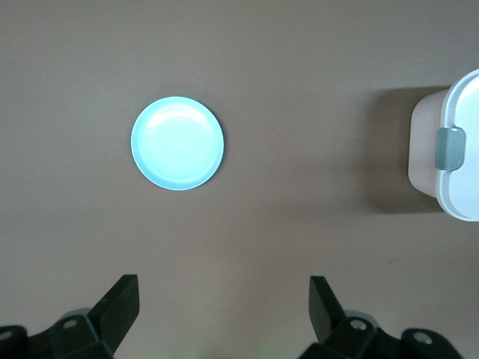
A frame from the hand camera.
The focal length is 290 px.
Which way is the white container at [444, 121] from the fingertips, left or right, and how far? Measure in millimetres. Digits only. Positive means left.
-320

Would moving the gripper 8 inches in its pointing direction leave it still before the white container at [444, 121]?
yep

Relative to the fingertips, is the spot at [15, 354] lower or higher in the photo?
lower

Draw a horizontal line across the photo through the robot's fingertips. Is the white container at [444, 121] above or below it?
above

